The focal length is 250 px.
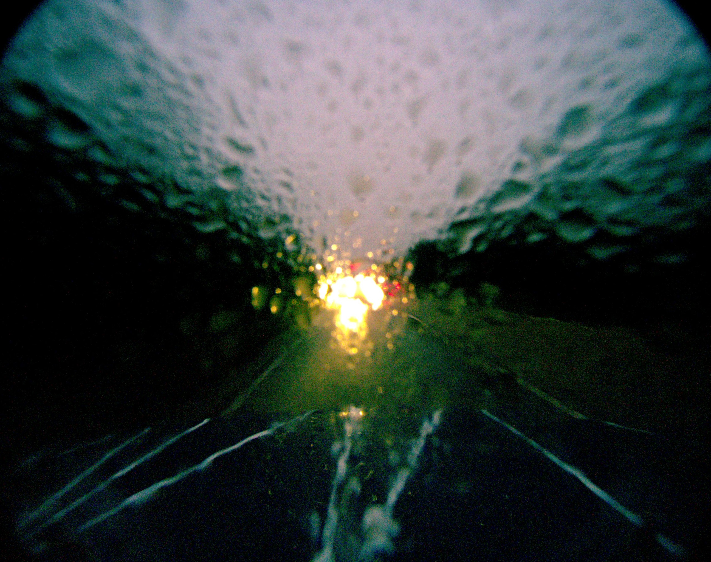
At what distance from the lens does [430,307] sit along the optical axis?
1417 cm

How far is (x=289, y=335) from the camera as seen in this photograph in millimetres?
8277

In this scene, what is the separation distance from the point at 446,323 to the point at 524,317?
10.4 ft

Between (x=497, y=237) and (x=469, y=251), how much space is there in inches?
138

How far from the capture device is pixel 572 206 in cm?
1692

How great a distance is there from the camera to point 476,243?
25.2 meters

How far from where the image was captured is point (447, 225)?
34222 mm

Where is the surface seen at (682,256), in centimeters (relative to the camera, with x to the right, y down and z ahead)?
(1211, -103, 930)

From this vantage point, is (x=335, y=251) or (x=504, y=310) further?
(x=504, y=310)

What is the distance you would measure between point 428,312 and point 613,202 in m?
16.4

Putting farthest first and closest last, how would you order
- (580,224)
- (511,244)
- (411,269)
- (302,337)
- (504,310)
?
1. (411,269)
2. (511,244)
3. (580,224)
4. (504,310)
5. (302,337)

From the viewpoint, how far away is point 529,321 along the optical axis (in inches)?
350

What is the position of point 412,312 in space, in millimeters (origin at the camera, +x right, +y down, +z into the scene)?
(2789, 1429, 12609)

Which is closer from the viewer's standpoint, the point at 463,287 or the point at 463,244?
the point at 463,287

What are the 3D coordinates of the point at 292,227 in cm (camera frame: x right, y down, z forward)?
(-1418, -1234, 5489)

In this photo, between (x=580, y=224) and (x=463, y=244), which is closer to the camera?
(x=580, y=224)

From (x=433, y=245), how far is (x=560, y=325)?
25.8 meters

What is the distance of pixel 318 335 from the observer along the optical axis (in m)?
7.85

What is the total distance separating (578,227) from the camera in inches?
643

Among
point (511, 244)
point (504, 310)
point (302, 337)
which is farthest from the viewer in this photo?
point (511, 244)

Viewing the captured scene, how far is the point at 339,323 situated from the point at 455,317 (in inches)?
187

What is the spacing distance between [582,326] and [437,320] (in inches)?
168

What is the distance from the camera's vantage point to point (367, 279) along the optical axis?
56965 millimetres
